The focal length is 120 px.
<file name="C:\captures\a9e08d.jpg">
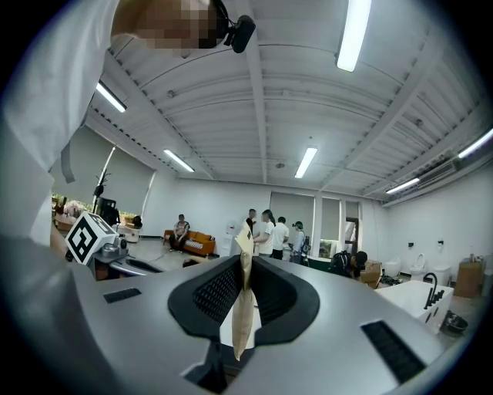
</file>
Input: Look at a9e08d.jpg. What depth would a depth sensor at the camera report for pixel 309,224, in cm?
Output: 352 centimeters.
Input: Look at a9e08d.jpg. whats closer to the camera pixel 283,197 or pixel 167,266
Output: Pixel 167,266.
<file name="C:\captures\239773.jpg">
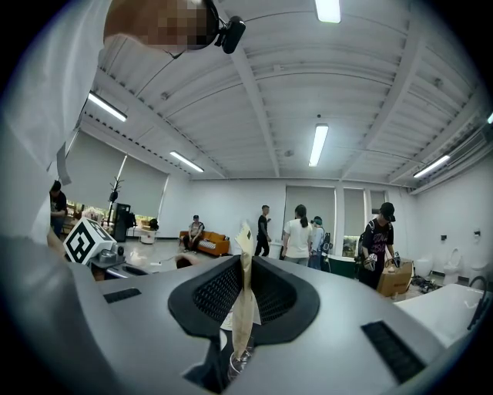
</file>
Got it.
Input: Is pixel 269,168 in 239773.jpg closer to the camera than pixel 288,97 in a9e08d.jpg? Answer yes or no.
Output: No.
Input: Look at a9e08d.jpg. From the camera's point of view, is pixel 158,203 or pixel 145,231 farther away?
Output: Pixel 158,203.
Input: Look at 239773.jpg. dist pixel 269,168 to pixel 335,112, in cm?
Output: 235 centimeters.
